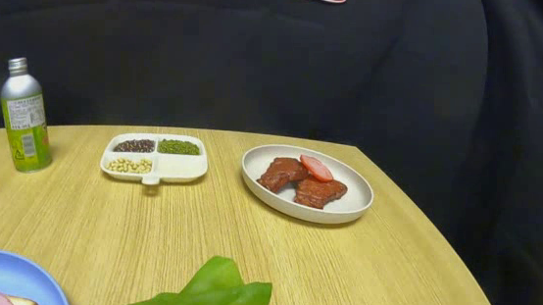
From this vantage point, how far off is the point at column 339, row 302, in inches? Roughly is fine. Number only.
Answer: 11
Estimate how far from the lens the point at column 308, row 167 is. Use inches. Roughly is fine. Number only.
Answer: 19
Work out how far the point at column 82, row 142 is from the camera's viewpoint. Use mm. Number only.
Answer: 533
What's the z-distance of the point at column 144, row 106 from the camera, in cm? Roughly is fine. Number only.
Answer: 70
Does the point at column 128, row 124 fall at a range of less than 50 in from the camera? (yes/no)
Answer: yes
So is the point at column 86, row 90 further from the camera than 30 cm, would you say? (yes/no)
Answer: yes
